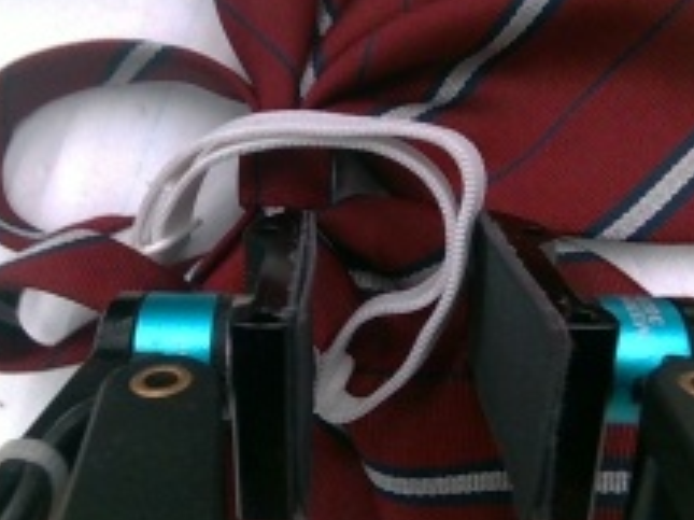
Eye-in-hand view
1. Is the distance from the camera to the spot at pixel (272, 337) smaller than the distance from the camera to the spot at pixel (101, 146)? Yes or no?
yes
2. Find the distance between the spot at pixel (514, 263) and the camera. Report lengths in centimeters.
8.2 cm
3. Which one is deeper in the image, the spot at pixel (185, 124) or the spot at pixel (208, 486)?
the spot at pixel (185, 124)
